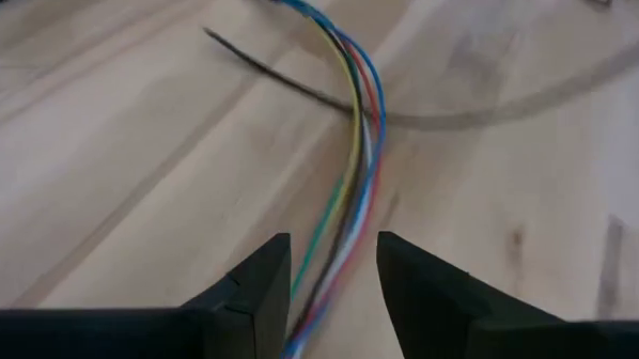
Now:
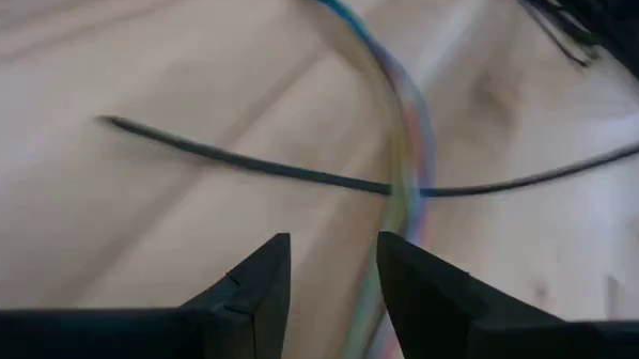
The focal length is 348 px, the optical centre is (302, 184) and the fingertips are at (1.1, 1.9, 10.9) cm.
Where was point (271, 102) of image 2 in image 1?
[235, 99]
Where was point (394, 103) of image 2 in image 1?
[353, 84]
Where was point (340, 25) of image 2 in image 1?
[302, 22]
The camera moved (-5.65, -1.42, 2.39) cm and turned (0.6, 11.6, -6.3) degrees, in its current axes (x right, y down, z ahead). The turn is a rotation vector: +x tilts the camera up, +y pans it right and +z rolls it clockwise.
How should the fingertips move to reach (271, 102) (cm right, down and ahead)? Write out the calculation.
Same point in image 1: (235, 99)
Lens distortion: small
Without the rotation = (235, 99) rotated by (-0.6, -11.6, 6.3) degrees = (169, 87)
Shift in x = 169 − 271 = -102 px
Pixels from centre = 169 − 302 = -133 px
Depth = (focal length × move right − pixels from centre × move ahead) ÷ shift = (348 × (-5.65) − (-133) × 2.39) ÷ (-102) = (-1966.2 − (-317.87)) ÷ (-102) = -1648.33 ÷ (-102) = 16.2 cm
Right of the camera = (x − centre x) × depth ÷ focal length = (271 − 302) × 16.2 ÷ 348 = -1.4 cm
Down from the camera = (y − centre y) × depth ÷ focal length = (102 − 184) × 16.2 ÷ 348 = -3.8 cm
Offset = (right, down, depth) − fingertips = (-1.4, -3.8, 16.2) − (1.1, 1.9, 10.9) = (-2.5, -5.7, 5.3) cm
Between the fingers? no
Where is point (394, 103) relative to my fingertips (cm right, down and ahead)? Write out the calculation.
Same point in image 1: (353, 84)
Lens distortion: small
Without the rotation = (353, 84) rotated by (-0.6, -11.6, 6.3) degrees = (293, 91)
Shift in x = 293 − 394 = -101 px
Pixels from centre = 293 − 302 = -9 px
Depth = (focal length × move right − pixels from centre × move ahead) ÷ shift = (348 × (-5.65) − (-9) × 2.39) ÷ (-101) = (-1966.2 − (-21.51)) ÷ (-101) = -1944.69 ÷ (-101) = 19.3 cm
Right of the camera = (x − centre x) × depth ÷ focal length = (394 − 302) × 19.3 ÷ 348 = 5.1 cm
Down from the camera = (y − centre y) × depth ÷ focal length = (103 − 184) × 19.3 ÷ 348 = -4.5 cm
Offset = (right, down, depth) − fingertips = (5.1, -4.5, 19.3) − (1.1, 1.9, 10.9) = (4.0, -6.4, 8.4) cm
Between the fingers? no
